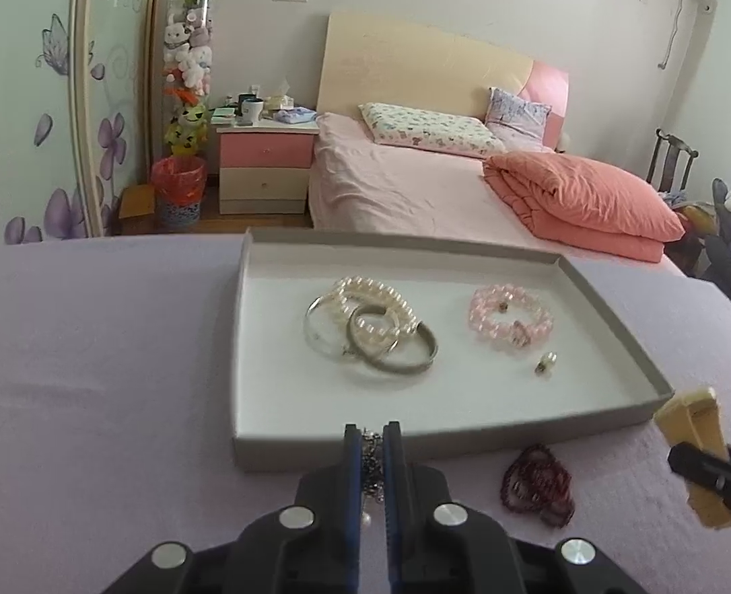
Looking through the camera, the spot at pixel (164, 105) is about 1.70 m away.
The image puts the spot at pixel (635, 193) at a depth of 1.26 m.
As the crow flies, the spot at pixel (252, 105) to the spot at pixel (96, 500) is 1.90 m.
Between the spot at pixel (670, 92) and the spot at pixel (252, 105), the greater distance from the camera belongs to the spot at pixel (670, 92).
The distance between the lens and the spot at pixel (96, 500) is 0.17 m.
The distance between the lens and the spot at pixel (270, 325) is 0.29 m.
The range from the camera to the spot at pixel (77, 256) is 0.33 m.
